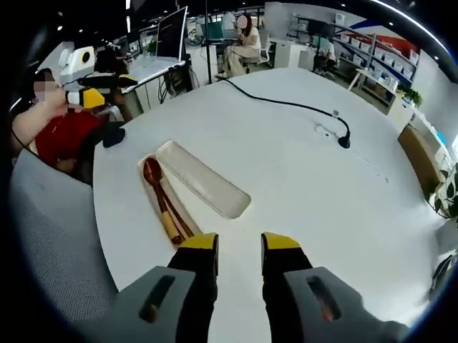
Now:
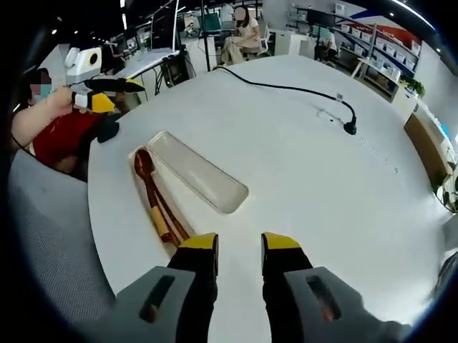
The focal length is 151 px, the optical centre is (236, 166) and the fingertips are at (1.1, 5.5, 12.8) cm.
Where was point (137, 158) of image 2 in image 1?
[146, 165]
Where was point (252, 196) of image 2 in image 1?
[254, 204]
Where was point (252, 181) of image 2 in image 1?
[254, 191]
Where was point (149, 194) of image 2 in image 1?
[159, 199]
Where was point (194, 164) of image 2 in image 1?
[200, 173]
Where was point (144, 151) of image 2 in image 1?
[153, 159]
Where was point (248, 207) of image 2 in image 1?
[251, 213]
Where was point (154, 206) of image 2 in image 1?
[164, 212]
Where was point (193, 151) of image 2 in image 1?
[199, 161]
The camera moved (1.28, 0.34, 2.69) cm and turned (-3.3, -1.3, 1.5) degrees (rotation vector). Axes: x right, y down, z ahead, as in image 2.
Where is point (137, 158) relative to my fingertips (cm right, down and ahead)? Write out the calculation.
Same point in image 1: (146, 165)
Lens distortion: too large to triangulate
Depth by eye ≈ 24.4 cm
Right of the camera ≈ -19.1 cm
Down from the camera ≈ -1.6 cm
From the fingertips = (right, down, depth) - fingertips = (-19.1, -1.6, 24.4) - (1.1, 5.5, 12.8) = (-20.2, -7.1, 11.6) cm
Is that point where the fingertips would close? no
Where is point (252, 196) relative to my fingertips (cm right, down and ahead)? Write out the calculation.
Same point in image 1: (254, 204)
Lens distortion: small
With the camera's turn undone = (254, 204) rotated by (3.3, 1.3, -1.5) degrees = (258, 194)
Disparity in x = 258 - 252 = 6 px, too small to triangulate
Depth by eye ≈ 21.5 cm
Right of the camera = (x - centre x) * depth / focal length = (252 - 236) * 21.5 / 151 = 2.3 cm
Down from the camera = (y - centre y) * depth / focal length = (196 - 166) * 21.5 / 151 = 4.3 cm
From the fingertips = (right, down, depth) - fingertips = (2.3, 4.3, 21.5) - (1.1, 5.5, 12.8) = (1.2, -1.2, 8.7) cm
Is that point where the fingertips would close? no
